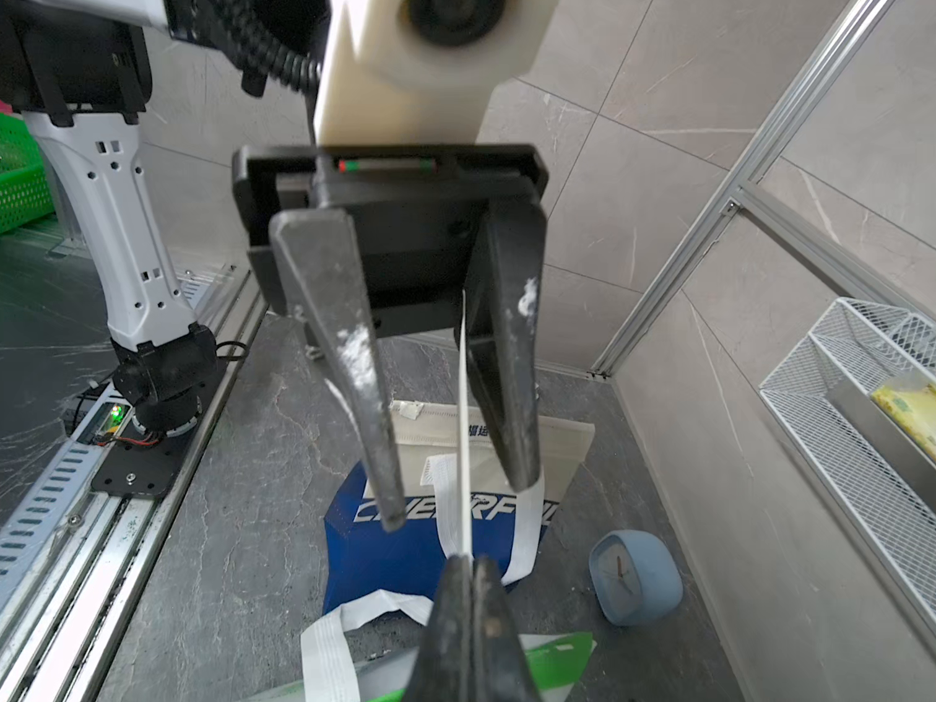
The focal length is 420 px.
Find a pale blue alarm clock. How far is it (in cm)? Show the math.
Location: (632, 567)
Edge pixels: (595, 590), (673, 560)
Apparent size = sqrt((673 - 595)^2 + (590 - 560)^2) = 84 px
Physical size: about 10.6 cm
Distance = focal length * physical size / apparent size = 420 * 10.6 / 84 = 53.0 cm
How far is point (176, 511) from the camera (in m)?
0.463
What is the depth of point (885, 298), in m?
0.477
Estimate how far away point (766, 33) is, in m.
0.597
